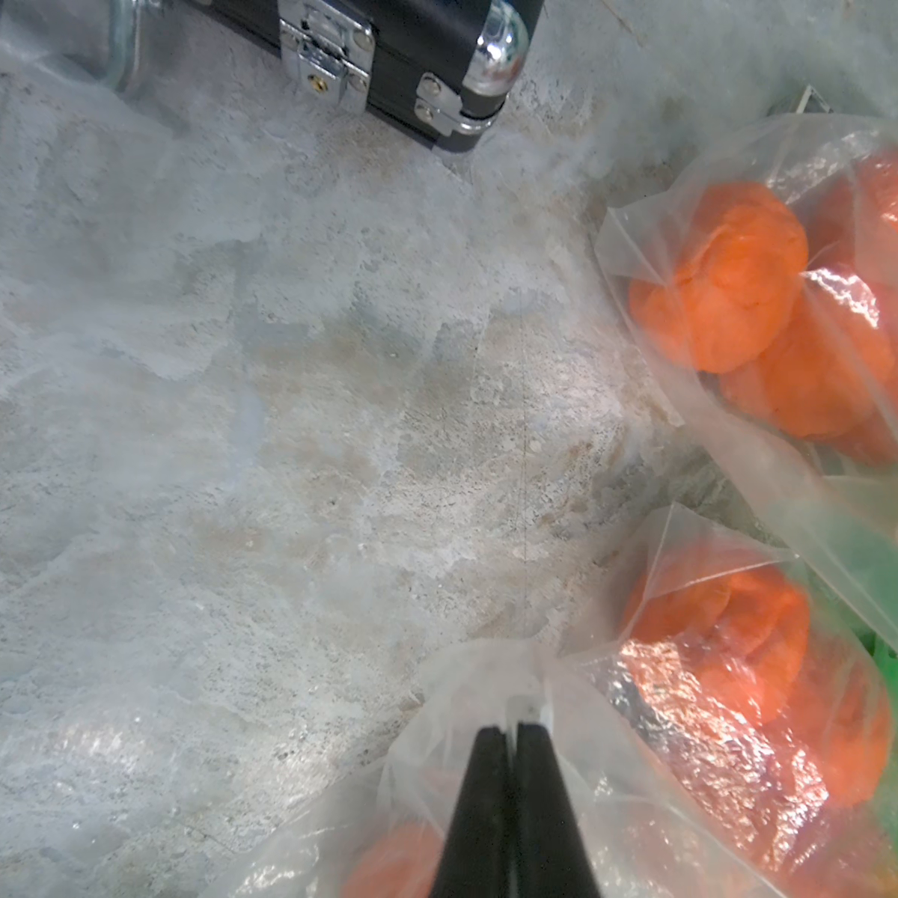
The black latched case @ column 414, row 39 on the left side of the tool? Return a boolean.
True
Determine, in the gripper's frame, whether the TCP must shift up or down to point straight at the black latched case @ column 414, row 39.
Up
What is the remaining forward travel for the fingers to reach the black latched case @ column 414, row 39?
Roughly 11.1cm
